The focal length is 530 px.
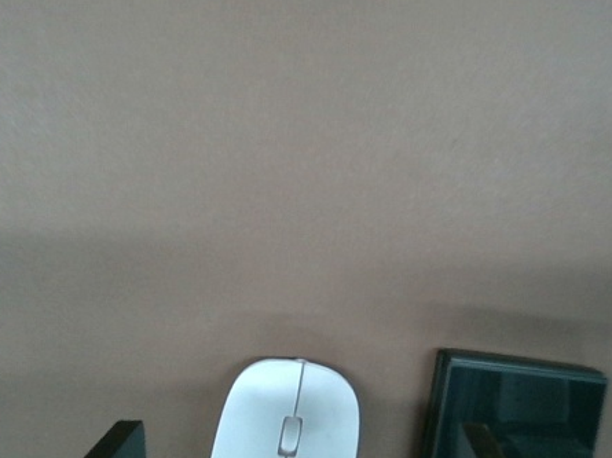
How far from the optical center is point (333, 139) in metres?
0.218

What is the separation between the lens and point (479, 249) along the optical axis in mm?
220

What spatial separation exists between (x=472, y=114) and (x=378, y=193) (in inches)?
1.99

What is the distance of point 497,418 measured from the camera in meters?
0.203

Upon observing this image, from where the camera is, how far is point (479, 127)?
21.9 cm

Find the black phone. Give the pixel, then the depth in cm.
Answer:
[517,422], 20.3 cm

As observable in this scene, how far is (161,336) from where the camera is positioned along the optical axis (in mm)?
218

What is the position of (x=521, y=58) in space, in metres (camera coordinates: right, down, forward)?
(0.089, -0.070, 0.219)

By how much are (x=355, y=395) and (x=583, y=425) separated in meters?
0.093

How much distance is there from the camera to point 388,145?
0.218 m

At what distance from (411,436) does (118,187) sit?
0.521 feet

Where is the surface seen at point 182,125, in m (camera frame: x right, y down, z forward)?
(-0.049, -0.041, 0.216)

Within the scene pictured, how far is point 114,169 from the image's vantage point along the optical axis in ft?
0.708

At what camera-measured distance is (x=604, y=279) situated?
22.2cm

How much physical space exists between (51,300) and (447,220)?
0.537ft
